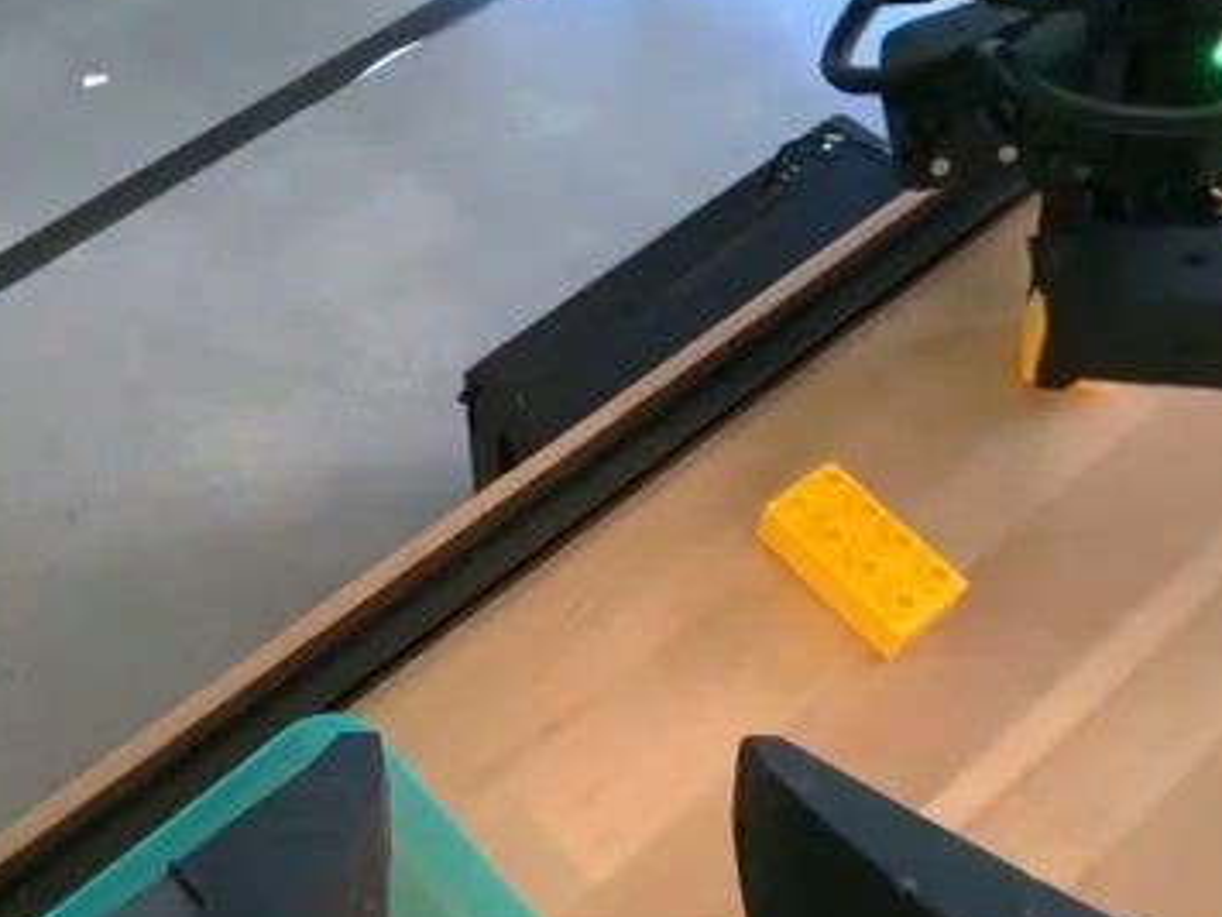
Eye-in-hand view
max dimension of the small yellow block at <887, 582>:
0.06 metres
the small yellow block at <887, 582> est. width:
0.04 metres
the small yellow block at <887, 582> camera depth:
0.37 metres
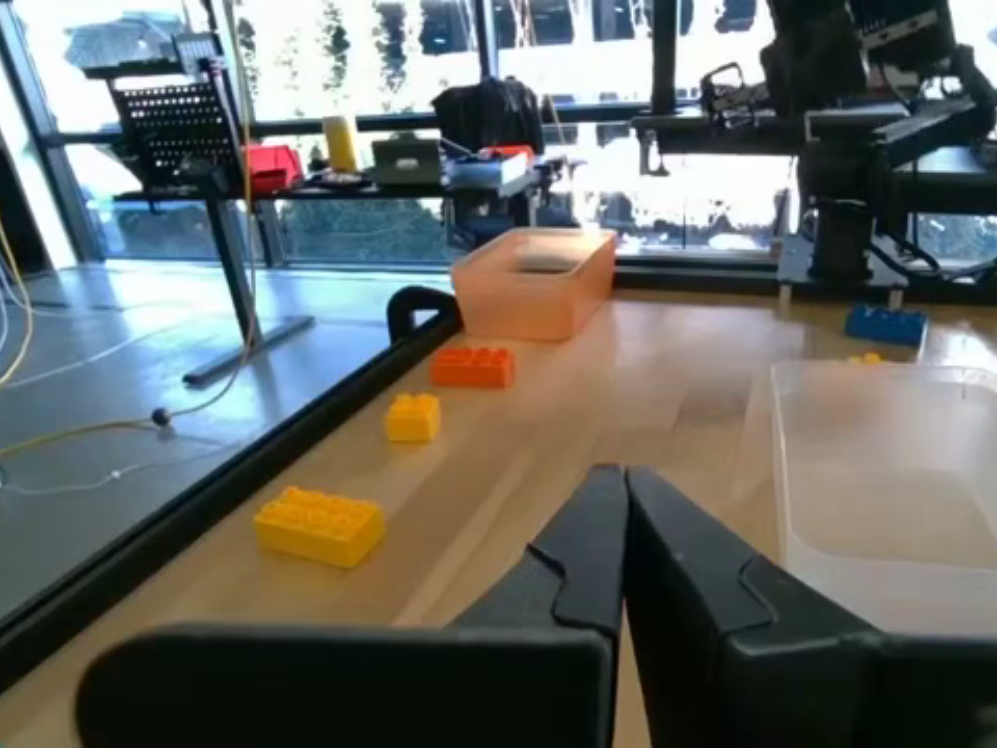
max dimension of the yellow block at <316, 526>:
0.07 metres
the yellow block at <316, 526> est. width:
0.04 metres
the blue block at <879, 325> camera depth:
0.61 metres
